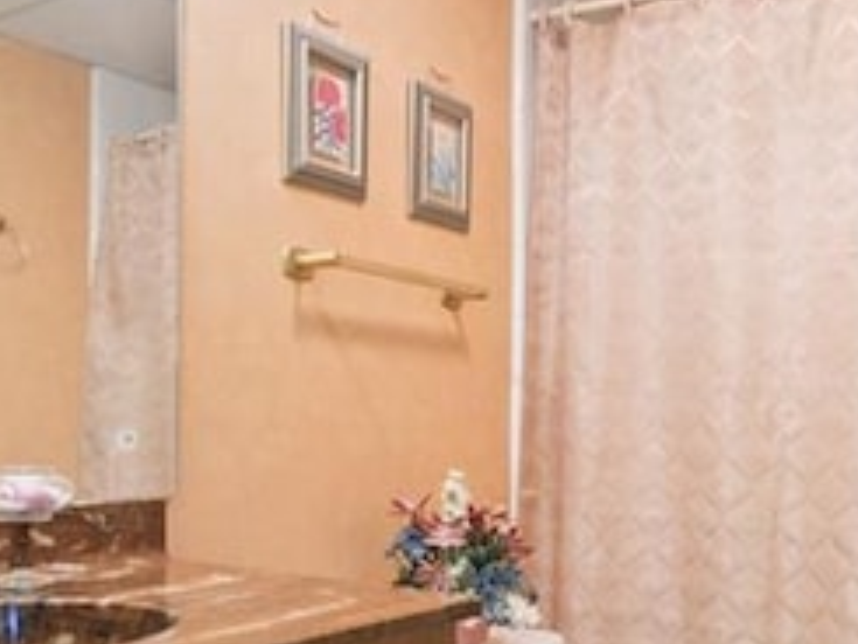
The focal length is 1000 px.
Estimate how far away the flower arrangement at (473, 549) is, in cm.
189.5
